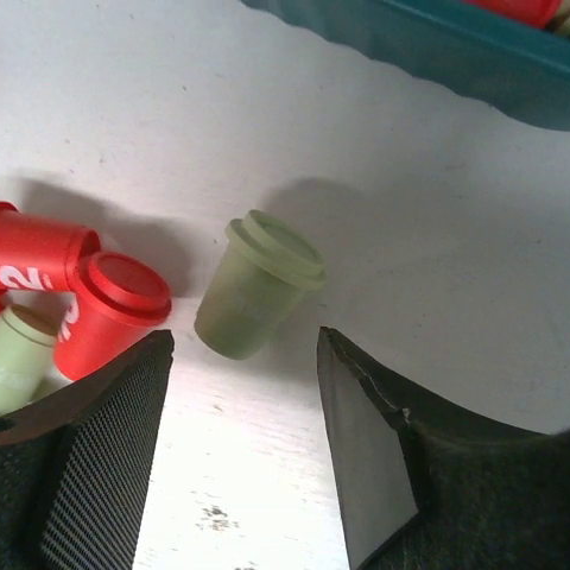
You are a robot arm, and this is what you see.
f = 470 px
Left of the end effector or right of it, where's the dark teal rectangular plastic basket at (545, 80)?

Right

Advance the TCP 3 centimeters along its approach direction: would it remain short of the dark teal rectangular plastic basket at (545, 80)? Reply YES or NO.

NO

